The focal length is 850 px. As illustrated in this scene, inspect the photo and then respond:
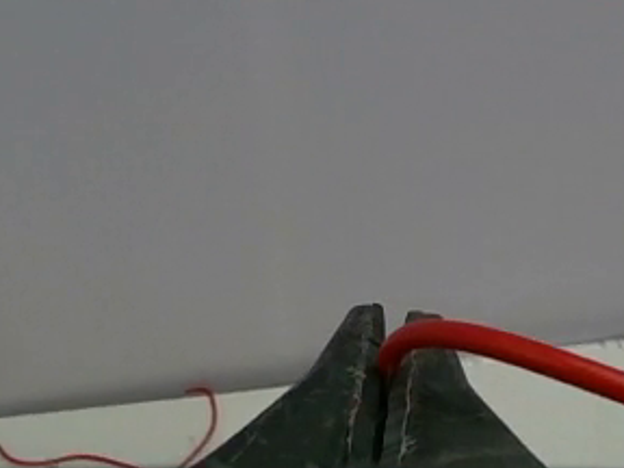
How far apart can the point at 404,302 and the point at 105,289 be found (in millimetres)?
183

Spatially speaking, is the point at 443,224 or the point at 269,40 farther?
the point at 443,224

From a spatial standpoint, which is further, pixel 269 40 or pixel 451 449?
pixel 269 40

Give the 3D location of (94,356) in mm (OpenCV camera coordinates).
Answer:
(-135, 77, 560)

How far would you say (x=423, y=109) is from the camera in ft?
1.374

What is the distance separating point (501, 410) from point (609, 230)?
0.155 metres

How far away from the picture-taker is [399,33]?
0.381m

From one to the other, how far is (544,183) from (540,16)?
120 mm

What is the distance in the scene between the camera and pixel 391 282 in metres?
0.536

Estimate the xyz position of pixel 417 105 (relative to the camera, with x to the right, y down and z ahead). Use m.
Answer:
(0.052, -0.063, 0.417)

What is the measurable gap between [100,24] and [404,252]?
22.6cm

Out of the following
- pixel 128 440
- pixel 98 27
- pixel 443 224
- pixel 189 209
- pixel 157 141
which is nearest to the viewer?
pixel 98 27

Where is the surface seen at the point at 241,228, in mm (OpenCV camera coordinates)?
(-37, -3, 478)

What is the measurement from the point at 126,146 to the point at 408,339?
0.317m

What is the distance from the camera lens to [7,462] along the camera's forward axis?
57.4cm

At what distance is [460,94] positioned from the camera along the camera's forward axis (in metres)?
0.413

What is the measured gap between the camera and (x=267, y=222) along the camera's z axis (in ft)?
1.560

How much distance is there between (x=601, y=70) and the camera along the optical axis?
407 mm

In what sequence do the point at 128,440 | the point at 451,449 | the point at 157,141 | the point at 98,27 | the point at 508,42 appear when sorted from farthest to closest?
the point at 128,440, the point at 157,141, the point at 508,42, the point at 98,27, the point at 451,449

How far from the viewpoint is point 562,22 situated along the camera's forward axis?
38.2 centimetres

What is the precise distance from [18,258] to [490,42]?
0.273 metres

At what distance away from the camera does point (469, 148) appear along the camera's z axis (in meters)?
0.445

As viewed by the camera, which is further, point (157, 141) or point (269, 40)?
point (157, 141)
